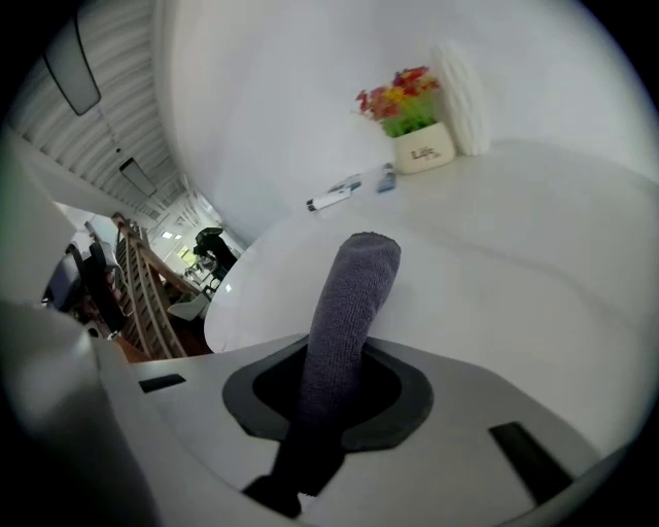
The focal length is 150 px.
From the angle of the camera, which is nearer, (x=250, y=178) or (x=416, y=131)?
(x=416, y=131)

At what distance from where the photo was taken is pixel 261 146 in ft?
1.965

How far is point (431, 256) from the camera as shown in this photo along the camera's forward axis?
0.444 ft

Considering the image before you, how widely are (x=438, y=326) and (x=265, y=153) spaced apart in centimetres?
86.0

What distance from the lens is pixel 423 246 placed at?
149 millimetres

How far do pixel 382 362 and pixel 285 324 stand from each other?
14.8cm

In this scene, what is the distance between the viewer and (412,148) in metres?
0.232

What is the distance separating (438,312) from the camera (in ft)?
0.331

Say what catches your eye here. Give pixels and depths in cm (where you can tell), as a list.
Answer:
- tabletop [515, 256]
- cloth [355, 282]: 9.4 cm

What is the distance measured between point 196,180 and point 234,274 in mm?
2351

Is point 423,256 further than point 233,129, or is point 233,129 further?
point 233,129

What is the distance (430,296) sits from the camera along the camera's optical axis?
0.368 ft

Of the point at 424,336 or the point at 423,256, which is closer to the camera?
the point at 424,336

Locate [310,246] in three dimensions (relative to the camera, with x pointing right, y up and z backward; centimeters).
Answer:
(-3.9, 2.7, -29.7)

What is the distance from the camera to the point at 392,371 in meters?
0.060

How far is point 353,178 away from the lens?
0.449 m

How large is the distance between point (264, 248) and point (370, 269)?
0.463 meters

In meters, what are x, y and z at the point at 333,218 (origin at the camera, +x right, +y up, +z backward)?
(0.005, 0.089, -0.323)
